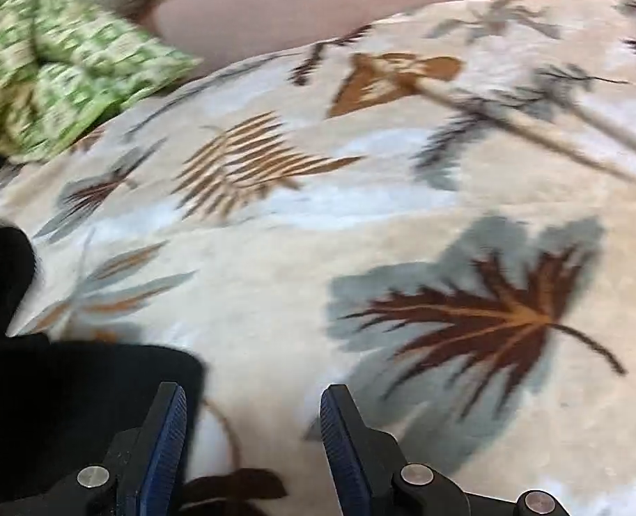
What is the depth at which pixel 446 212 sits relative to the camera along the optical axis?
0.788ft

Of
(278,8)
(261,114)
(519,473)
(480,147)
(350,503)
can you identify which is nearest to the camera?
(350,503)

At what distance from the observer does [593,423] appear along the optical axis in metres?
0.134

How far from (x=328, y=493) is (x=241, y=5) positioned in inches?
24.79

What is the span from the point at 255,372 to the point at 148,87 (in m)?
0.505

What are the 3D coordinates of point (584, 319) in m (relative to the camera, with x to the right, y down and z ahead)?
(0.122, 0.025, 0.167)

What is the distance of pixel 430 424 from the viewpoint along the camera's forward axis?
0.157 m

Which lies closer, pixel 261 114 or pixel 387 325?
pixel 387 325

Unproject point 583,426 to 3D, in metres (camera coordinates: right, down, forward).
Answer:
(0.107, 0.062, 0.135)

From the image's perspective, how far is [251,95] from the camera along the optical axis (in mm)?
451

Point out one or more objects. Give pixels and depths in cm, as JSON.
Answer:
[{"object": "blanket", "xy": [447, 196], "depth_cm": 25.0}]

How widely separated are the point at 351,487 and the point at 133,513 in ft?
0.145

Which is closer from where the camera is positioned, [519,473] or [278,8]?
[519,473]

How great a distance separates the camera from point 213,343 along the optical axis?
0.220 m

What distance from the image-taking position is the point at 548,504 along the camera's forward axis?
68 millimetres

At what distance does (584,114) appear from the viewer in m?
0.256

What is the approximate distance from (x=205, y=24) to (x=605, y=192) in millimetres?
593

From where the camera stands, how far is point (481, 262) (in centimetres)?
20.8
